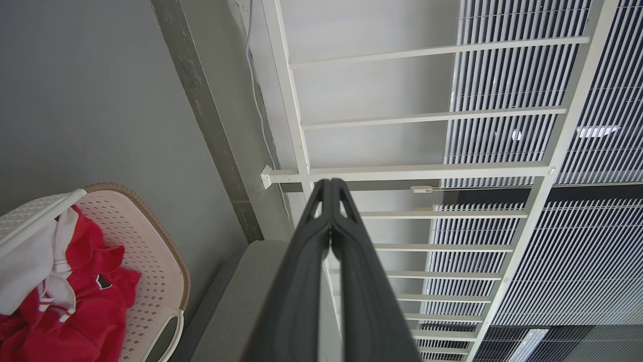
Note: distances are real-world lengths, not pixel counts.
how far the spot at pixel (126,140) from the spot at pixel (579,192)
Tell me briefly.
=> About 149 cm apart.
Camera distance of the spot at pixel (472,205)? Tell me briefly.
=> 99 cm, roughly.
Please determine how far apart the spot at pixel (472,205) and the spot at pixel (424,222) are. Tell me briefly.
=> Best guess: 24 cm.
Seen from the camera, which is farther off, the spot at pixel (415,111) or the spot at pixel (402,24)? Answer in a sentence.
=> The spot at pixel (415,111), it's more distant.
